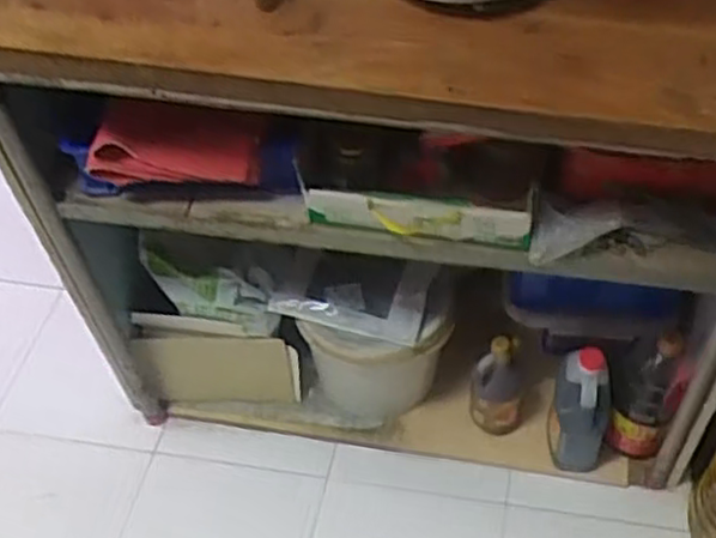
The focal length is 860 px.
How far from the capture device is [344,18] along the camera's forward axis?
0.826 metres

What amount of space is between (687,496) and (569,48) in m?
0.852

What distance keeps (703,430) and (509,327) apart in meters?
0.332

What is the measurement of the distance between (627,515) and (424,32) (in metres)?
0.910

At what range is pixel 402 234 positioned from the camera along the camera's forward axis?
3.363 ft

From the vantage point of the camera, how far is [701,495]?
1.276m

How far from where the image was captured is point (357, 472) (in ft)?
4.740

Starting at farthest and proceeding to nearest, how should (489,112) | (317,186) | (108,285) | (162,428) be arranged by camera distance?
(162,428)
(108,285)
(317,186)
(489,112)

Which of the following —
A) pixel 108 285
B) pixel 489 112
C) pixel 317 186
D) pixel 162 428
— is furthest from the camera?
pixel 162 428

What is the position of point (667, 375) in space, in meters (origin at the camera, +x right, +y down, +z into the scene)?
(0.462, 0.160, 1.255)

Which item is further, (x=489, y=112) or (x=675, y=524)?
(x=675, y=524)

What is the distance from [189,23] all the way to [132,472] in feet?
2.787

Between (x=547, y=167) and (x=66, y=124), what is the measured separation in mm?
542

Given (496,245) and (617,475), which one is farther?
(617,475)

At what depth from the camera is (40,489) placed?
1.462 meters

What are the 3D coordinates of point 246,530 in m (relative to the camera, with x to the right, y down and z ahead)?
(-0.175, 0.416, 1.430)

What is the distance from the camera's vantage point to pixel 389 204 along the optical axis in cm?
100.0

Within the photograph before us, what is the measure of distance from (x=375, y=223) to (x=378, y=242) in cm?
3.5

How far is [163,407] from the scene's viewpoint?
4.915ft

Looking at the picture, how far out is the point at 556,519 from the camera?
136.9cm

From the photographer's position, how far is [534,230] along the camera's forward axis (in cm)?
99.9

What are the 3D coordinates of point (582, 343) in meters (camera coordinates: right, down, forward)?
(0.358, 0.118, 1.351)

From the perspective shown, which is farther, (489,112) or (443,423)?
(443,423)
